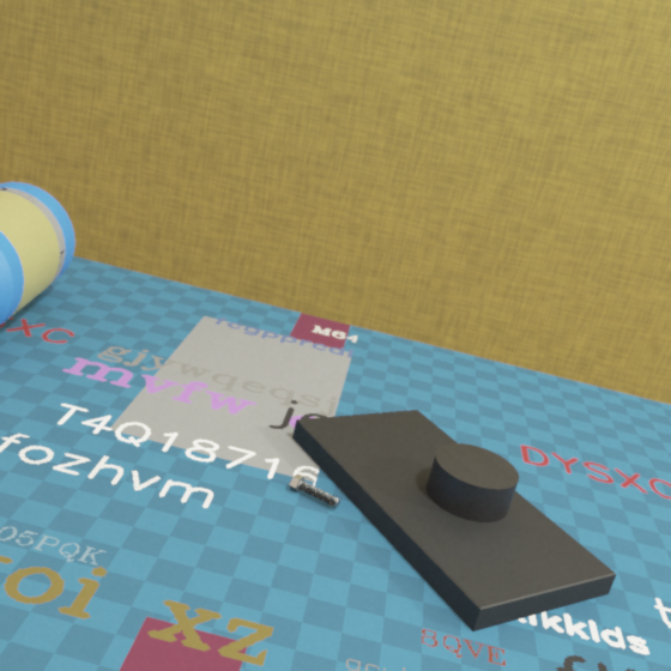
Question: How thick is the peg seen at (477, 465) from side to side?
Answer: About 3.4 cm

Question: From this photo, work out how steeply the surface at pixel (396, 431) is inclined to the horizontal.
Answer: About 0 degrees

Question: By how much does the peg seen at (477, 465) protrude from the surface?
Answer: About 1.5 cm

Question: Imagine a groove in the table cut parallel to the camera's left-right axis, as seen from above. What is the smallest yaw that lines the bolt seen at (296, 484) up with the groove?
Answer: About 30 degrees

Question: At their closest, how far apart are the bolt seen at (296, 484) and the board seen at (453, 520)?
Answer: About 0.8 cm

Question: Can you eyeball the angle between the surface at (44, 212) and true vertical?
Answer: About 50 degrees

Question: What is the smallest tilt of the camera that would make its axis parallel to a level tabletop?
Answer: About 21 degrees

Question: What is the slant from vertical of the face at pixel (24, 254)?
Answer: About 27 degrees

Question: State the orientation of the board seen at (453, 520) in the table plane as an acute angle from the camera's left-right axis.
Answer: About 59 degrees

